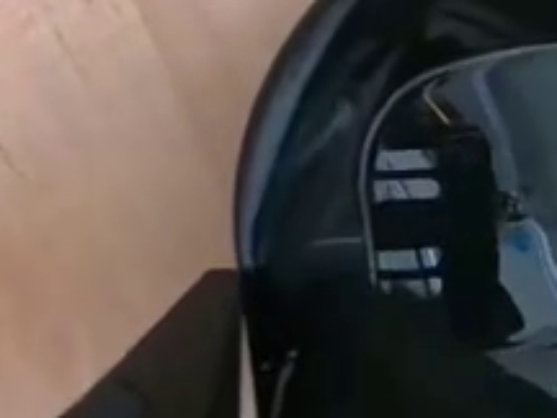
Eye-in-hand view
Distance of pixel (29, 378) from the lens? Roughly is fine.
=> Around 0.12 meters.
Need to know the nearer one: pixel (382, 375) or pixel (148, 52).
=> Pixel (382, 375).
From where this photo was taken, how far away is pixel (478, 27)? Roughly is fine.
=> Around 0.10 meters.
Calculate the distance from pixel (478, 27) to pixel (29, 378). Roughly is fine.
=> Around 0.08 meters.
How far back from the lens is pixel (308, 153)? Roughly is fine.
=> Around 0.10 meters.
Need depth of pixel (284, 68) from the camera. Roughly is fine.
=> Around 0.10 meters.
